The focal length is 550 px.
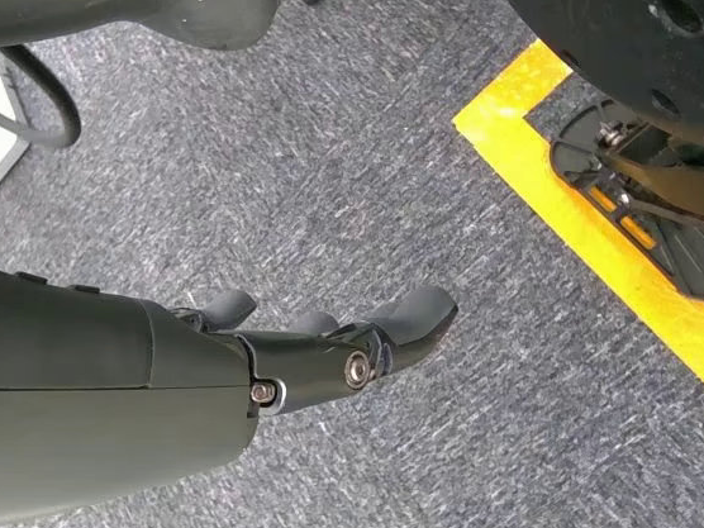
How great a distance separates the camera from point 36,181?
106.6cm

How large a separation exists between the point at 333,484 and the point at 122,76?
0.807 m

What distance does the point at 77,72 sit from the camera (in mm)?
1043

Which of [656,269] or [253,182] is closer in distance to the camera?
[656,269]

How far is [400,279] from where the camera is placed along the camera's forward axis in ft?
2.369

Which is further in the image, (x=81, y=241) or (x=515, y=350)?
(x=81, y=241)

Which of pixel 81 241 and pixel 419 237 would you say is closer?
pixel 419 237

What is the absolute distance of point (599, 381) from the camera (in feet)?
1.999

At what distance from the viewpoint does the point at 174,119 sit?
92.0cm

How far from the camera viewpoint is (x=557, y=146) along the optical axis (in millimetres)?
644

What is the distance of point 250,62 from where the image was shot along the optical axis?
2.825 ft

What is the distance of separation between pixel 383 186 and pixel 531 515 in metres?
0.435

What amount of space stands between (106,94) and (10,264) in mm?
412

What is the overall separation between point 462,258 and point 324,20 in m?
0.414

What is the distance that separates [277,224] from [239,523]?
0.441 metres

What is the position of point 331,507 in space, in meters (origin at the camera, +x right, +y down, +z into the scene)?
(-0.029, 0.322, 0.718)

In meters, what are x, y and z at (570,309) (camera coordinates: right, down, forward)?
(0.243, 0.051, 0.631)

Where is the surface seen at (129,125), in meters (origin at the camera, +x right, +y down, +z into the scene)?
(-0.407, -0.253, 0.965)

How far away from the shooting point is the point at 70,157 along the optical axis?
40.44 inches

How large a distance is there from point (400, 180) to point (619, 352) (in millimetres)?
329

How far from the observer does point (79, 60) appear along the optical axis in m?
1.045
